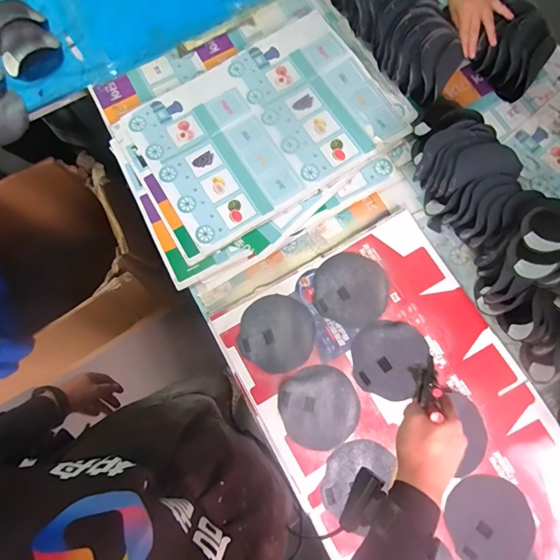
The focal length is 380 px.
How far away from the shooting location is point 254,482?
0.507 meters

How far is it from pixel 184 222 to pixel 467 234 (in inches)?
22.57

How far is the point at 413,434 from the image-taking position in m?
0.451

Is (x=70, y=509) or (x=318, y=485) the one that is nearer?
(x=70, y=509)

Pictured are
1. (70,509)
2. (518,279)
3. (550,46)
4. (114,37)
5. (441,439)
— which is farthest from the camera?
(114,37)

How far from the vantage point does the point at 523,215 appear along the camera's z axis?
0.692 meters

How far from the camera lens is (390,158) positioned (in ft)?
2.728

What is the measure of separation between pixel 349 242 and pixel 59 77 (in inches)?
31.38

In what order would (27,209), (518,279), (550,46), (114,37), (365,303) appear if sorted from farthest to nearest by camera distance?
(27,209) → (114,37) → (550,46) → (365,303) → (518,279)

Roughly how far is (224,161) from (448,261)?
519 millimetres

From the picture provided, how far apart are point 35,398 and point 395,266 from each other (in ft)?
2.245

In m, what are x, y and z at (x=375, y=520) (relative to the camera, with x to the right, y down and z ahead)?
(0.106, 0.265, 0.420)

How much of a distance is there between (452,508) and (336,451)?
0.226 m

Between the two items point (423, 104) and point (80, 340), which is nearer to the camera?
point (423, 104)

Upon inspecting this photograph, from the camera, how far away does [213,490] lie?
43.1 cm

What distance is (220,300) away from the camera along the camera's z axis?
77.3 centimetres

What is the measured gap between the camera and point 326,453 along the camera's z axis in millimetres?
698

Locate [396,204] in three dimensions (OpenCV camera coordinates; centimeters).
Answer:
(25.1, -16.2, 81.7)

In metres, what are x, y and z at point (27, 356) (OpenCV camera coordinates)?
(-0.637, 0.194, 0.961)

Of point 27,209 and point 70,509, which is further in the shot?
point 27,209

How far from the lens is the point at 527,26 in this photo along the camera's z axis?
2.624ft

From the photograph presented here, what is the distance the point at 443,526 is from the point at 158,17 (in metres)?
1.278

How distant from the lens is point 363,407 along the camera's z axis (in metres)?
0.710
